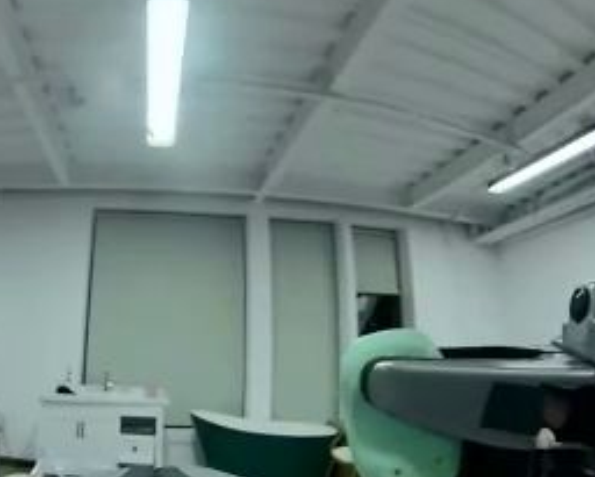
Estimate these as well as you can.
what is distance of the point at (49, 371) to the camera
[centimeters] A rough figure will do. 233 cm
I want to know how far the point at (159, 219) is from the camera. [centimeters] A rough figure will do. 332 cm
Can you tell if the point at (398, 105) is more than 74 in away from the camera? Yes
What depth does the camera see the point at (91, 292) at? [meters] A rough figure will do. 2.81 m
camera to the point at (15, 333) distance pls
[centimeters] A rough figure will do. 228 cm
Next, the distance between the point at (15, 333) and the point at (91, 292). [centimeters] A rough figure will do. 83 cm
